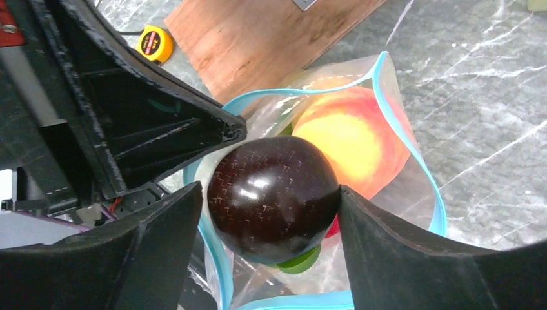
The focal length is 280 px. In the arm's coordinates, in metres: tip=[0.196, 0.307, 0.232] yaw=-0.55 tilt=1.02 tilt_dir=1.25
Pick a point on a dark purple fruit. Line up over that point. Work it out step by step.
Dark purple fruit: at (274, 194)
Going straight down, the gripper lands at: (267, 188)
Error right in the image ≈ 0.013 m
Error up in the image ≈ -0.002 m
Image right, in the arm's axes = (cos(yaw), sin(yaw)) = (cos(-0.55), sin(-0.55)) = (0.853, -0.523)
Image up, in the arm's axes = (-sin(yaw), cos(yaw)) = (0.523, 0.853)
Move = error right × image right + error up × image up = 0.013 × (0.853, -0.523) + (-0.002) × (0.523, 0.853) = (0.010, -0.009) m
Goal = tip + move = (0.196, 0.307) + (0.010, -0.009) = (0.206, 0.298) m
Distance to move = √(0.010² + (-0.009)²) = 0.013 m
Already lined up (within 0.02 m)? 0.013 < 0.02, so yes
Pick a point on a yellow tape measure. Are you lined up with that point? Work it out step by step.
Yellow tape measure: at (155, 44)
Going straight down, the gripper lands at: (267, 188)
Error right in the image ≈ -0.273 m
Error up in the image ≈ 0.224 m
Image right, in the arm's axes = (cos(yaw), sin(yaw)) = (cos(-0.55), sin(-0.55)) = (0.853, -0.523)
Image up, in the arm's axes = (-sin(yaw), cos(yaw)) = (0.523, 0.853)
Move = error right × image right + error up × image up = -0.273 × (0.853, -0.523) + 0.224 × (0.523, 0.853) = (-0.116, 0.334) m
Goal = tip + move = (0.196, 0.307) + (-0.116, 0.334) = (0.080, 0.641) m
Distance to move = √((-0.116)² + 0.334²) = 0.354 m
Lined up (within 0.02 m)? 0.354 ≥ 0.02, so no
